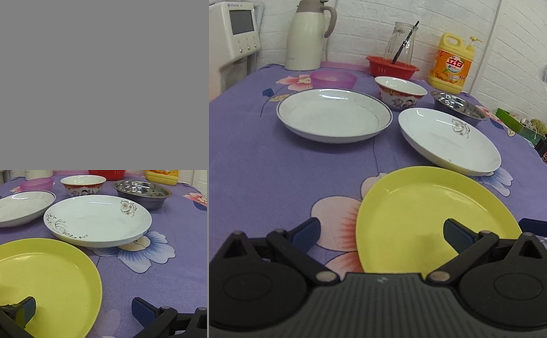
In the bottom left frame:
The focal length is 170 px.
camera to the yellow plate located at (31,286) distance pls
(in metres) 0.180 metres
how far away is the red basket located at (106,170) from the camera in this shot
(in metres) 0.557 metres
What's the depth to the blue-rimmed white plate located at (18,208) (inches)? 13.8 inches
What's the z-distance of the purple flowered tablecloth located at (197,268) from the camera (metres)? 0.218 metres
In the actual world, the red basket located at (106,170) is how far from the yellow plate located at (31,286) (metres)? 0.520 metres
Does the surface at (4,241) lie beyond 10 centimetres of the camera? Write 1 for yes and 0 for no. 1
